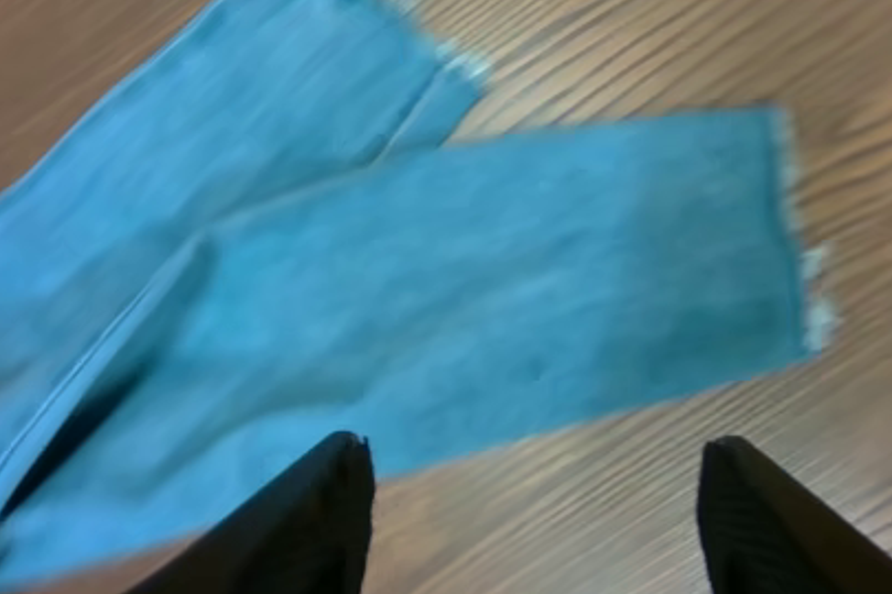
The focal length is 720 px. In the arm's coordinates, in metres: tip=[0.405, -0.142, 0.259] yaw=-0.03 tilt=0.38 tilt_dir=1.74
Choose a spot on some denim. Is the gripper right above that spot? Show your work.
Denim: pixel (263, 271)
Spot straight below the gripper: (577, 252)
Error right in the picture ≈ -0.166 m
Error up in the picture ≈ -0.013 m
Picture right, in the arm's axes = (cos(yaw), sin(yaw)) = (cos(-0.03), sin(-0.03)) = (1.000, -0.030)
Picture up, in the arm's axes = (-sin(yaw), cos(yaw)) = (0.030, 1.000)
Move = error right × picture right + error up × picture up = -0.166 × (1.000, -0.030) + (-0.013) × (0.030, 1.000) = (-0.166, -0.008) m
Target = tip + move = (0.405, -0.142) + (-0.166, -0.008) = (0.239, -0.150) m
Distance to move = √((-0.166)² + (-0.008)²) = 0.166 m
Lined up (within 0.02 m)? 0.166 ≥ 0.02, so no
